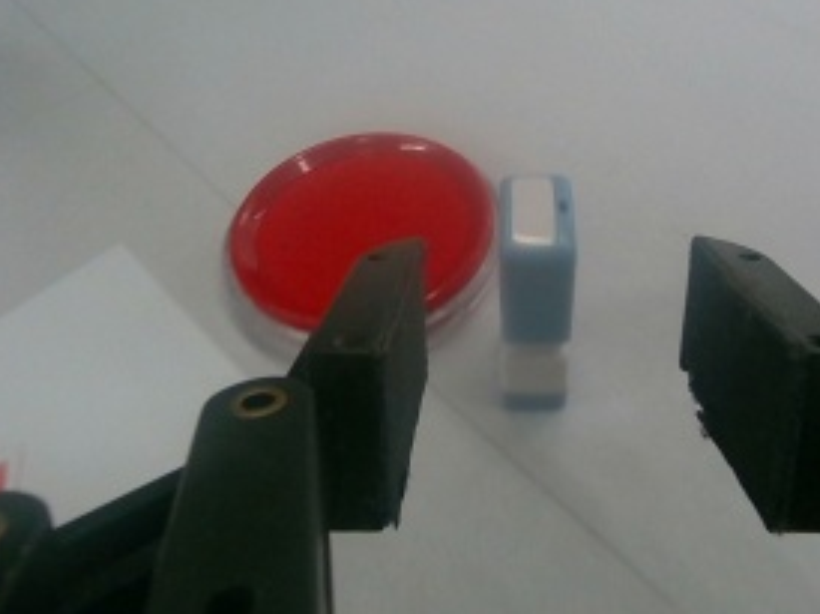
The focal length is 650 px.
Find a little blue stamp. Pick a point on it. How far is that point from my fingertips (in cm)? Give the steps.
Where the fingertips would meet: at (549, 291), depth ≈ 11.2 cm
Little blue stamp: at (537, 289), depth ≈ 13.3 cm
Ahead = object depth - fingertip depth = 13.3 - 11.2 = 2.1 cm
Right of the fingertips ≈ -0.1 cm
Down from the fingertips ≈ 0.1 cm
Total distance = √(ahead² + right² + down²) = √(2.1² + (-0.1)² + 0.1²) = 2.1 cm
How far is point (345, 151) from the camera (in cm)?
20.7
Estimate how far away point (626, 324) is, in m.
0.18
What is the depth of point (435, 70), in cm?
25.9
